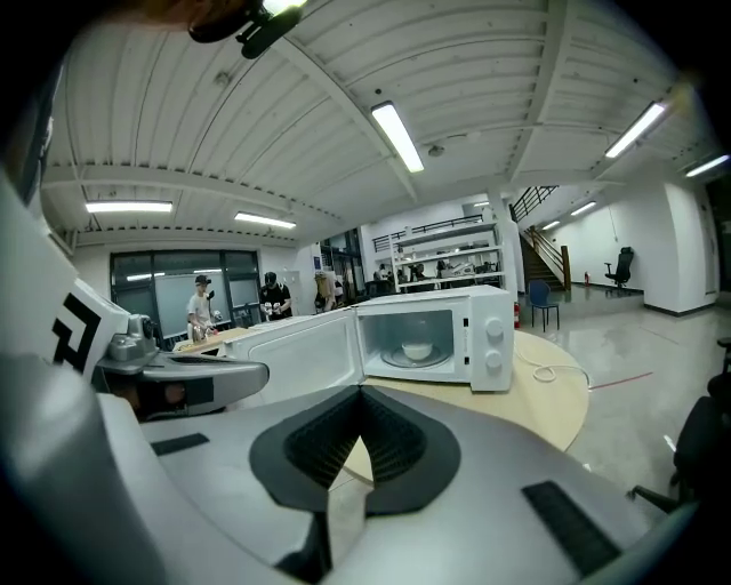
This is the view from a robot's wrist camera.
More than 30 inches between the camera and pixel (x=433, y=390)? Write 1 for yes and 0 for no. 0
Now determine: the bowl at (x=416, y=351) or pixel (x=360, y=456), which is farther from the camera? the bowl at (x=416, y=351)
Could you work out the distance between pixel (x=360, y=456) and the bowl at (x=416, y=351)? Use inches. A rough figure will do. 13 inches
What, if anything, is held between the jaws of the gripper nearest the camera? The gripper isn't holding anything.
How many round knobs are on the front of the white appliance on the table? Two knobs
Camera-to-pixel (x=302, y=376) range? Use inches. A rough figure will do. 15 inches
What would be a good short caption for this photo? Robot gripper facing an open microwave
